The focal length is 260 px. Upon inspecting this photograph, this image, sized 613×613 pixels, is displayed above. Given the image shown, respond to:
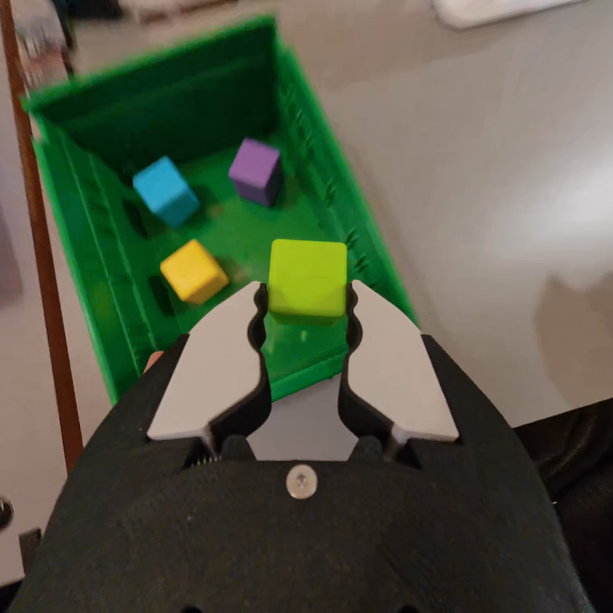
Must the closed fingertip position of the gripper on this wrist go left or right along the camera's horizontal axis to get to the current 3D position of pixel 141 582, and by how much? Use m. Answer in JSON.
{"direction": "left", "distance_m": 0.023}

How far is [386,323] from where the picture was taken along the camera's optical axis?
98mm

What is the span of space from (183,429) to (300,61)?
42.3cm

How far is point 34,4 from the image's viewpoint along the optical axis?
330 mm

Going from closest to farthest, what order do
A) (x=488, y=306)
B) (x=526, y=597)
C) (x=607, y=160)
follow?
1. (x=526, y=597)
2. (x=488, y=306)
3. (x=607, y=160)

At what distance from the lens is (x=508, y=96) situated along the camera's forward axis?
31.4cm

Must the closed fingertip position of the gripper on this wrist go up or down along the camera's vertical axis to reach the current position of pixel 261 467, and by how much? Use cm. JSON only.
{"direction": "down", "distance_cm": 4.2}

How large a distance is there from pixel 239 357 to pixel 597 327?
39.0 centimetres

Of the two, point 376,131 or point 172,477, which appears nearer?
point 172,477

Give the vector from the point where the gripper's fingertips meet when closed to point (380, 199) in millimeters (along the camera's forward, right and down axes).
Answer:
(155, 87, -115)

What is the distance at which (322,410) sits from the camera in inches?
10.61

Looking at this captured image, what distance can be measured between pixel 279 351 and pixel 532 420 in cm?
27.2

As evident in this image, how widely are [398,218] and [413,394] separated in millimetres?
268

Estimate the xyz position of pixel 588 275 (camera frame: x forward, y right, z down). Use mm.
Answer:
(287, 315, -35)

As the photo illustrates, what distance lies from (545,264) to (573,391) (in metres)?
0.138

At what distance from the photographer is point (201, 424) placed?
6.4cm

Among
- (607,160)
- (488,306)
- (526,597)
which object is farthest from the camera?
(607,160)

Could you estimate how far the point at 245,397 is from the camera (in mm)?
70

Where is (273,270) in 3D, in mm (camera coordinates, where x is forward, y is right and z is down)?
(138, -18, -19)

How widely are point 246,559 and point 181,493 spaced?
17 mm

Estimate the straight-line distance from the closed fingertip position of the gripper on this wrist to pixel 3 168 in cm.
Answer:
42.8

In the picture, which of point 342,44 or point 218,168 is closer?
point 218,168

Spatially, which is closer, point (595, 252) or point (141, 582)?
point (141, 582)

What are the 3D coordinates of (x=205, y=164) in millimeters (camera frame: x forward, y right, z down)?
(301, -119, -166)

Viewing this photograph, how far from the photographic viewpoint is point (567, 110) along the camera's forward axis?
312 millimetres

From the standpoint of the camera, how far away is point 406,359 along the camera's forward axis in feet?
0.271

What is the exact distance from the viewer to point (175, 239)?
0.953 ft
